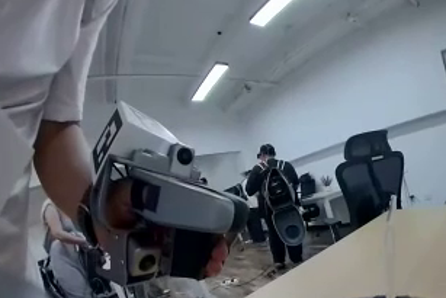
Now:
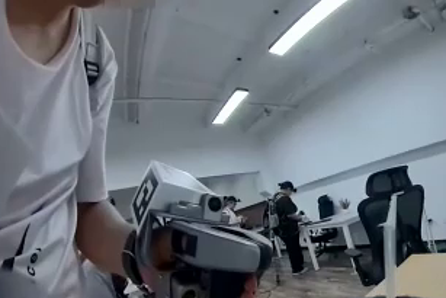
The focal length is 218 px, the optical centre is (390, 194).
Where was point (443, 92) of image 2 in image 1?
[427, 67]
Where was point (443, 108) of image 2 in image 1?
[426, 83]
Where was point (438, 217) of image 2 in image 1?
[420, 194]
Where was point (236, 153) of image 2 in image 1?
[215, 132]
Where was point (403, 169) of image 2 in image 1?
[382, 134]
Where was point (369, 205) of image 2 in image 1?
[347, 169]
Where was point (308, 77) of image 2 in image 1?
[290, 52]
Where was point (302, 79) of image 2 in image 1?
[284, 54]
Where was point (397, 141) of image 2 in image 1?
[379, 116]
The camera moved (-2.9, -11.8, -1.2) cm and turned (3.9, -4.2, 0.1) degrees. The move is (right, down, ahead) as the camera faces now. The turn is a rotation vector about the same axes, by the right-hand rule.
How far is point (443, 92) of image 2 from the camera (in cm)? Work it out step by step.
Same point in image 1: (427, 67)
Lens distortion: too large to triangulate
Depth ≈ 232.6 cm
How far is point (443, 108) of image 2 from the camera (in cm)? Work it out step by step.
Same point in image 1: (426, 83)
Lens distortion: too large to triangulate
Depth ≈ 237.3 cm
